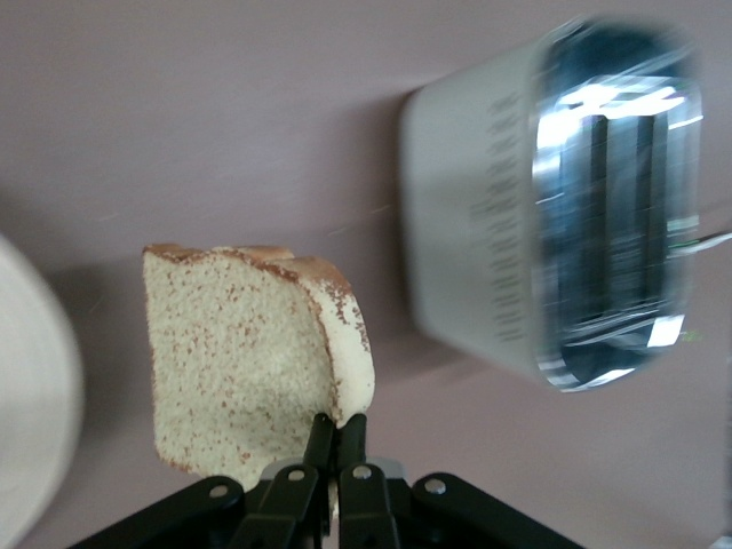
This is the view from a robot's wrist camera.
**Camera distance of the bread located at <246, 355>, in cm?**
17.6 cm

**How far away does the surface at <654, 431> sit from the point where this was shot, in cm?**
69.0 cm

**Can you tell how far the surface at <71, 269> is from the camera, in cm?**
31.5 cm

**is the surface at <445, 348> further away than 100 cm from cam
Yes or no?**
no

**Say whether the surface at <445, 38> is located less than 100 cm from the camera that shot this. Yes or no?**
yes

